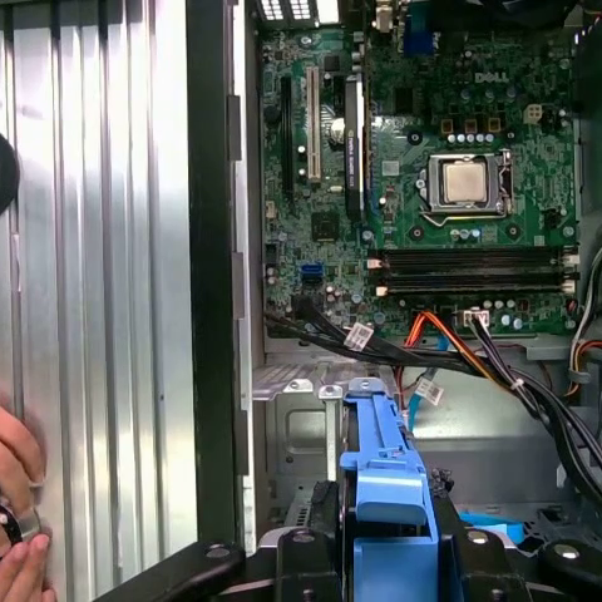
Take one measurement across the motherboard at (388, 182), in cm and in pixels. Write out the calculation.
Real size ≈ 24.2 cm
Edges: (264, 182), (573, 182)
Size in the image = 573 − 264 = 309 px
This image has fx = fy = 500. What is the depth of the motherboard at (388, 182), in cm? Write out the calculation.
Distance = focal length × real size / size in the image = 500 × 24.2 / 309 = 39.2 cm
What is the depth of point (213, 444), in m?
0.23
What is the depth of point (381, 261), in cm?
37.3
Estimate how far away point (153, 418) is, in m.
0.41
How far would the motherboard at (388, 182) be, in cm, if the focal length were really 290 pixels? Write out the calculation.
Distance = focal length × real size / size in the image = 290 × 24.2 / 309 = 22.7 cm
